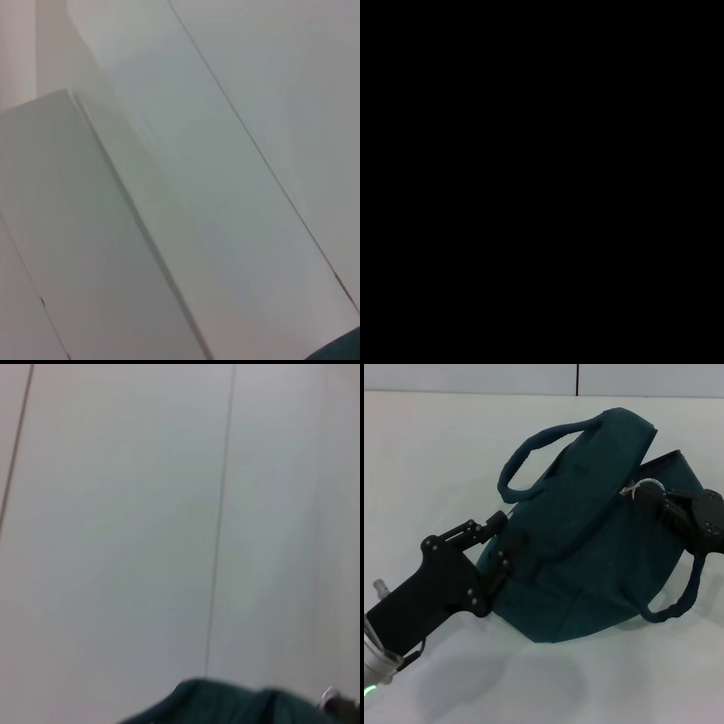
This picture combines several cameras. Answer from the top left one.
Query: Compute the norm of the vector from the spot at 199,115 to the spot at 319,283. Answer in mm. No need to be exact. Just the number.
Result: 345
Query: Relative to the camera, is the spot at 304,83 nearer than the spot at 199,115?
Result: yep
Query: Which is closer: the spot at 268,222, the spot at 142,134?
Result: spot at 268,222
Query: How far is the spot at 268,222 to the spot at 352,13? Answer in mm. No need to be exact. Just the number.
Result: 374
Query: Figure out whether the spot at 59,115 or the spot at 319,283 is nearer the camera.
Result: spot at 319,283
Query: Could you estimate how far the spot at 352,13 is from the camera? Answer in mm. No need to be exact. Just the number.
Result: 467
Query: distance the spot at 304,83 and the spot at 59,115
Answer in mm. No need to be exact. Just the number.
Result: 1129
